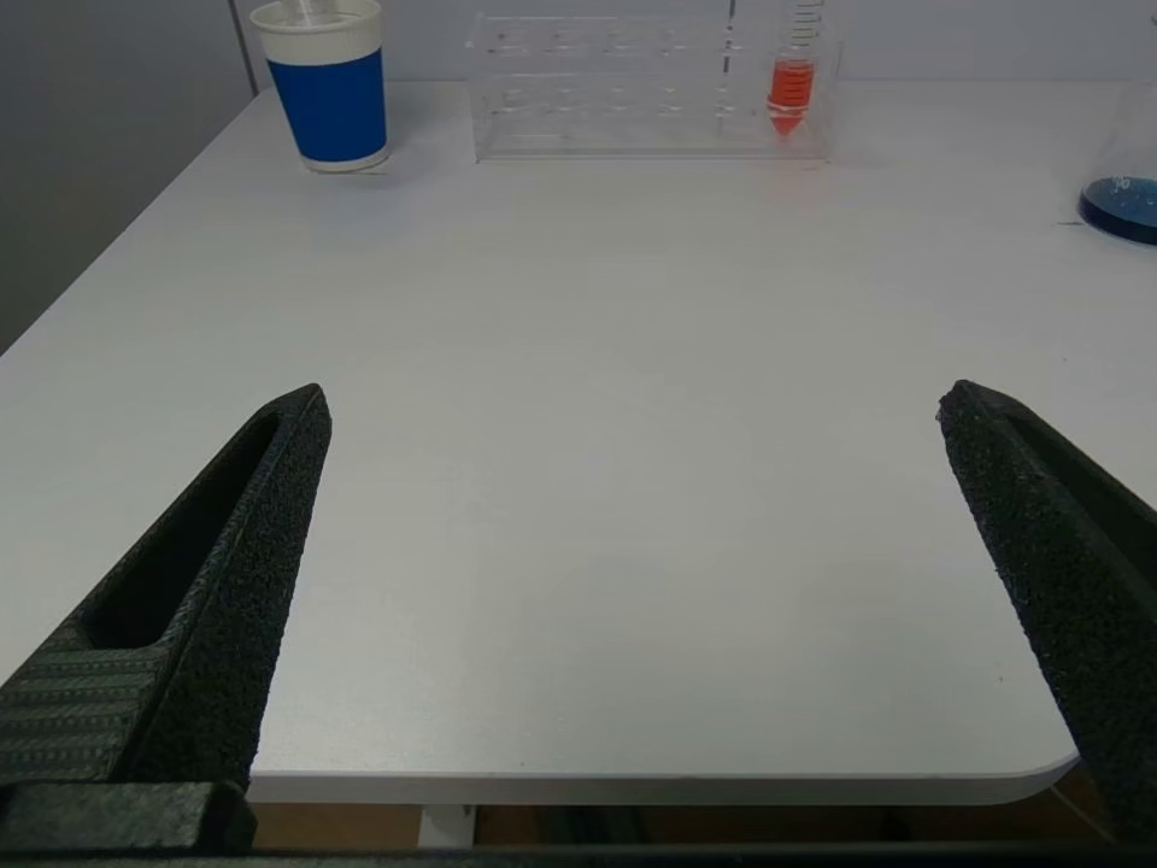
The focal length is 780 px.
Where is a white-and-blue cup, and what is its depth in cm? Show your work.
Pixel: (323, 40)
Edges: (277, 88), (382, 83)
Span in the image = sqrt((382 - 277)^2 + (88 - 83)^2) = 105 px
Real span ≈ 6.4 cm
Depth = focal length * real span / span in the image = 780 * 6.4 / 105 = 47.5 cm
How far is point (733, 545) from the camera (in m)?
0.27
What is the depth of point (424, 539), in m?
0.27
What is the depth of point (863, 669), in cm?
23.1
